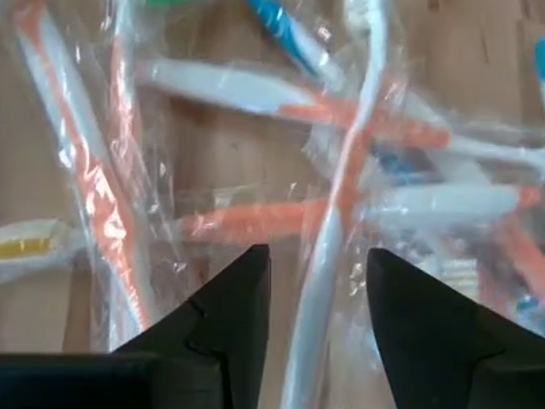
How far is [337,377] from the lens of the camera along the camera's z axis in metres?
0.15

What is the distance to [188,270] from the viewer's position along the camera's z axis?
143mm

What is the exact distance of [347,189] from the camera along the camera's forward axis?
14.3cm

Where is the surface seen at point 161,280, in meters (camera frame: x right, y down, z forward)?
(-0.033, 0.022, 0.131)

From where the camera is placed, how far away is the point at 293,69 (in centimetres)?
16.2

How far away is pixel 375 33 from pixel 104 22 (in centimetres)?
9.4

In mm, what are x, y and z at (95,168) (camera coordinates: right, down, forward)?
(-53, -11, 132)

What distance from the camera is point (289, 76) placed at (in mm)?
157

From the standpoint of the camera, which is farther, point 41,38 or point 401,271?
point 41,38

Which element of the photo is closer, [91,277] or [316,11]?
[91,277]

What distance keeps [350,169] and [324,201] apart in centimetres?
1.4

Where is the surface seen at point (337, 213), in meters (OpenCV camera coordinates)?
(0.021, 0.003, 0.140)

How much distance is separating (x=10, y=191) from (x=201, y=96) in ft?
0.23

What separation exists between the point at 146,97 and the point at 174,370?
0.398 feet

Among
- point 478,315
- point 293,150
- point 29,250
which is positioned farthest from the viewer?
point 293,150

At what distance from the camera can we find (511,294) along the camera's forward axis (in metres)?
0.15

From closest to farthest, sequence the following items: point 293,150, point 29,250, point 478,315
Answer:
point 478,315 < point 29,250 < point 293,150

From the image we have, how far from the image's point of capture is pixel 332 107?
0.15m

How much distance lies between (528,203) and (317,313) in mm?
82

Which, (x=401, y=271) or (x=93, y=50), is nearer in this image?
(x=401, y=271)

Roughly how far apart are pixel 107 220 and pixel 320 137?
7.5 cm

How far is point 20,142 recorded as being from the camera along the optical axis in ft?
0.48

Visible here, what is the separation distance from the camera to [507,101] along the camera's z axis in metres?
0.19
